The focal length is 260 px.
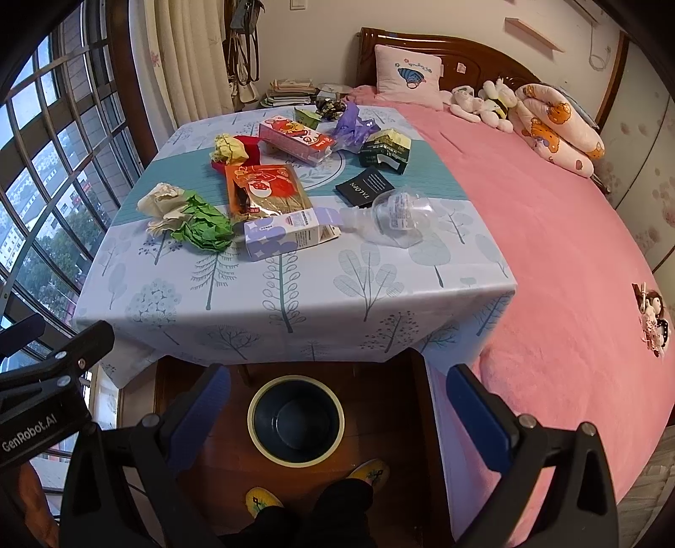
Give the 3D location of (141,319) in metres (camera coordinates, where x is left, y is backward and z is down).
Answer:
(0.243, -0.249, 0.036)

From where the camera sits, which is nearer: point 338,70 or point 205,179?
point 205,179

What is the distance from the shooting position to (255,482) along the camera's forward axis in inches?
25.48

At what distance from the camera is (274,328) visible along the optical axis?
0.291 m

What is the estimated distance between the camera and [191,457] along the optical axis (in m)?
0.066

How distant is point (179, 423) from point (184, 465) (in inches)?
0.63

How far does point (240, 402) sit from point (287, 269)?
2.333 ft

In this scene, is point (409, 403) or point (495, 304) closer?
point (495, 304)

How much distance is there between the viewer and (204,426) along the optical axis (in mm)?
79

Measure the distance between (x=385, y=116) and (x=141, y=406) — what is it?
1.161m

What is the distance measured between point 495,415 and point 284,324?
246 millimetres

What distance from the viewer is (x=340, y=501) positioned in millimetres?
496

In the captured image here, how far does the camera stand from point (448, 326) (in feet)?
1.228

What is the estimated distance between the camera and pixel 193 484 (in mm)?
603

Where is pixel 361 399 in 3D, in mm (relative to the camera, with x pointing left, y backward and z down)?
(-80, -824, 376)

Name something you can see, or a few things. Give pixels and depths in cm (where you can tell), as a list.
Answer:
- orange snack pouch [264,190]: 31.6 cm
- purple-and-white carton [287,234]: 27.8 cm
- clear crushed plastic bottle [397,217]

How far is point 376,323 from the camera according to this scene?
0.314 metres

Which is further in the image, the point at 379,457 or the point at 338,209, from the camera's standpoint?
the point at 379,457
